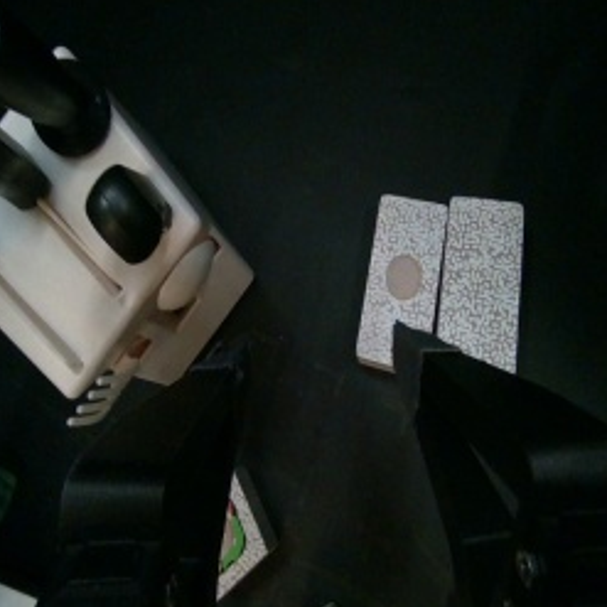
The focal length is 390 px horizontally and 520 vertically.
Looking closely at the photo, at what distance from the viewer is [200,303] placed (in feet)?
0.69

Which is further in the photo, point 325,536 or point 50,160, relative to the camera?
point 325,536

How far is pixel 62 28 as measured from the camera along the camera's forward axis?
1.097 feet

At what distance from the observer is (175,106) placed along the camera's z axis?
289 mm

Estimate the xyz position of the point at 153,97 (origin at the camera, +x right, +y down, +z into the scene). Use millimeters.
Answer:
(-116, -120, 295)

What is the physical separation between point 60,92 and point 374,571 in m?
0.21

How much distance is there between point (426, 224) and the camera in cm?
20.7

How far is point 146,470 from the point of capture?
2.84 inches

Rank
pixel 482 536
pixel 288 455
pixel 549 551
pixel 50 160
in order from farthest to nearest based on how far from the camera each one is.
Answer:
pixel 288 455, pixel 50 160, pixel 482 536, pixel 549 551

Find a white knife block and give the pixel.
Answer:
(106, 254)

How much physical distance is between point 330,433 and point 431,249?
0.09m

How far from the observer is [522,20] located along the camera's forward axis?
0.778ft

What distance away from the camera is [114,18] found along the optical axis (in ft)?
1.06

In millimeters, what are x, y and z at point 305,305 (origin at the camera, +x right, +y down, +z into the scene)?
(2, 1, 235)

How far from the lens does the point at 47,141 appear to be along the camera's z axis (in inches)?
5.18

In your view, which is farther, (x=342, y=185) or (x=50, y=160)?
(x=342, y=185)

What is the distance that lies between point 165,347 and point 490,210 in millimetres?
181
